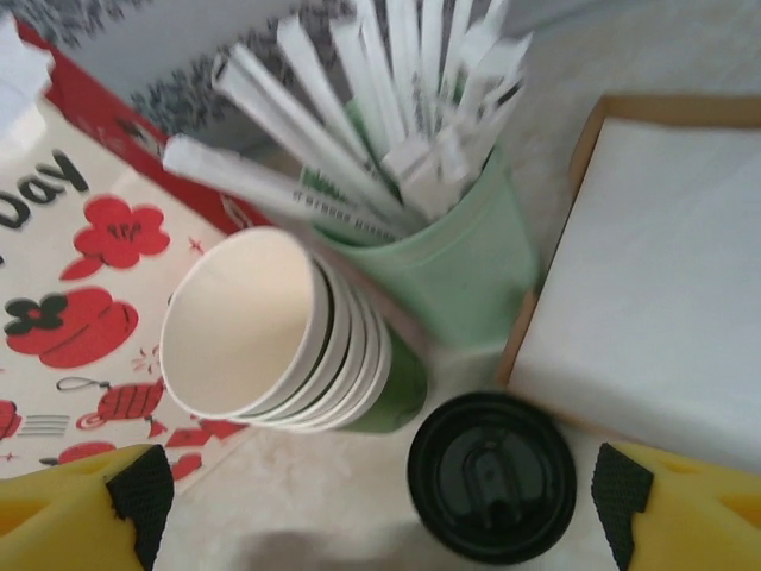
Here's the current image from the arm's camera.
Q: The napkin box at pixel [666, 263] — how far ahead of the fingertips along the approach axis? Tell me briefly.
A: Close to 18.3cm.
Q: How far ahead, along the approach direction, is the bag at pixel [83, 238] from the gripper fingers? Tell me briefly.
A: Estimated 13.3cm.
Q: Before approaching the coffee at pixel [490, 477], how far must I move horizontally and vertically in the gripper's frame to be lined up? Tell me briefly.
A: Go 6.6cm right and 14.9cm down.
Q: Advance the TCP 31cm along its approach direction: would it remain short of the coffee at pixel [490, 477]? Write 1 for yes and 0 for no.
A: 0
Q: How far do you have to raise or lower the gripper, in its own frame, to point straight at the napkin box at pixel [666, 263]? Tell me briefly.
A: You'd move 3.2cm down.
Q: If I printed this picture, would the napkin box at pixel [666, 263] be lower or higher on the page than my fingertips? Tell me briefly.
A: The napkin box at pixel [666, 263] is higher in the picture.
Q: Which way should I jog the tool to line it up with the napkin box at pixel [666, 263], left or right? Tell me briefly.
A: I'd say right.
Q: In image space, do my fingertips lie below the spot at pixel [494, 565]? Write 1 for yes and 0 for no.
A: 0.
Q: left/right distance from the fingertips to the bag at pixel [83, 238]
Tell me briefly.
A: Maybe 13.6cm left.
